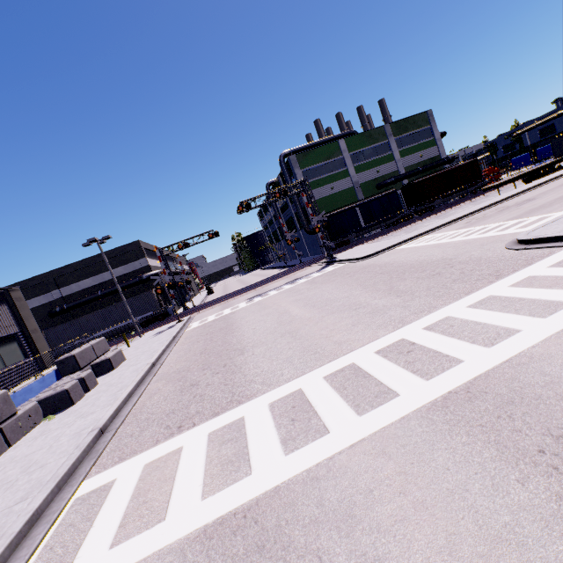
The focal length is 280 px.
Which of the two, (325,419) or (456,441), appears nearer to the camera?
(456,441)

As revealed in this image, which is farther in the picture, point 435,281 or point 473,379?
point 435,281

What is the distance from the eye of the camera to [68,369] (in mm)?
14672

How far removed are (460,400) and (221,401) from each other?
5.51 m

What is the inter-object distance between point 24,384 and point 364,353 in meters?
15.6

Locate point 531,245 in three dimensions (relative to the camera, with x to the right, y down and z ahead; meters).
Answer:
(8.80, -1.25, 9.90)

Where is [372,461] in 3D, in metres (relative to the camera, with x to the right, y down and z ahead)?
(1.24, 2.46, 3.84)

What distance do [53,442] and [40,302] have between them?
3536cm

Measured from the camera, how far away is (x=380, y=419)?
4566 mm

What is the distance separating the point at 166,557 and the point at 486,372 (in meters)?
5.39

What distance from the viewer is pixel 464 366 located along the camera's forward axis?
504 centimetres

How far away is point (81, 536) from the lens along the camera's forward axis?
4.57m

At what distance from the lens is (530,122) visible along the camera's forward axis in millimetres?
74250

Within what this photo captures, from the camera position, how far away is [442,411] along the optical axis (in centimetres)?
423

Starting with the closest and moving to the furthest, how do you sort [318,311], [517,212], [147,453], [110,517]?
[110,517] < [147,453] < [318,311] < [517,212]

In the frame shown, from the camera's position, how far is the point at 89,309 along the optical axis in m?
36.2

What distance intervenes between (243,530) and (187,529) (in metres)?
0.93

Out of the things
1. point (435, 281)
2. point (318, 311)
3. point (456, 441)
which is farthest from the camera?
point (318, 311)

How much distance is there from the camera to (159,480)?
5188 mm

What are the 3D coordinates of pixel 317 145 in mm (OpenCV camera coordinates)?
(5335, -20354, 42156)

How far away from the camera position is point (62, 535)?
4766mm

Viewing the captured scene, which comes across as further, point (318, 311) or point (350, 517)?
point (318, 311)

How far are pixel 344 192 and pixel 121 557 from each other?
43765 mm
